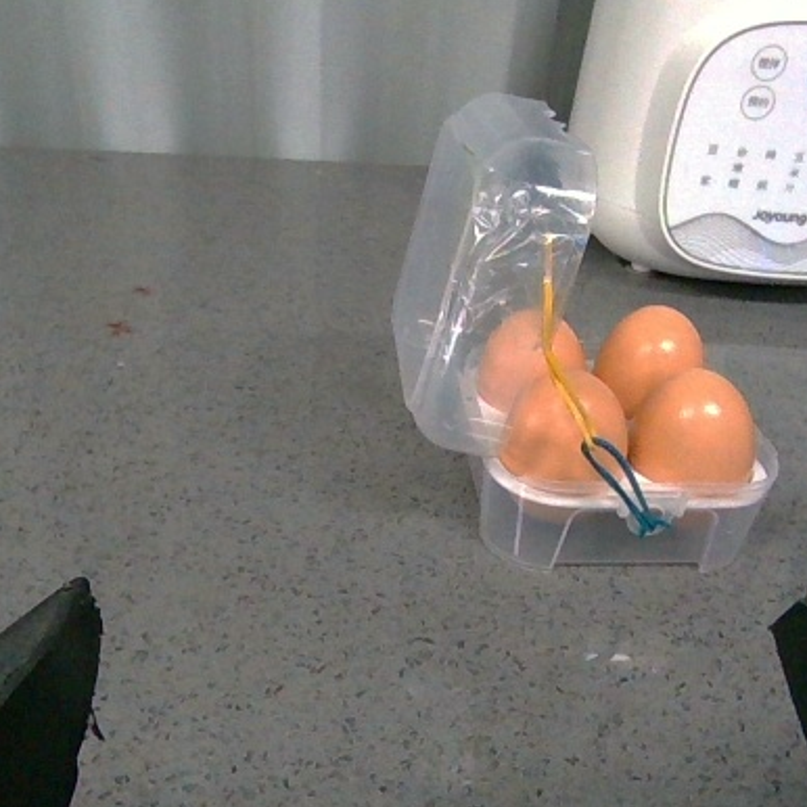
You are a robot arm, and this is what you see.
Prompt: Tell the distance of the fingers tips to the top egg at pixel (655, 343).
[a] 0.23 meters
[b] 0.16 meters
[c] 0.48 meters
[d] 0.33 meters
Response: [a]

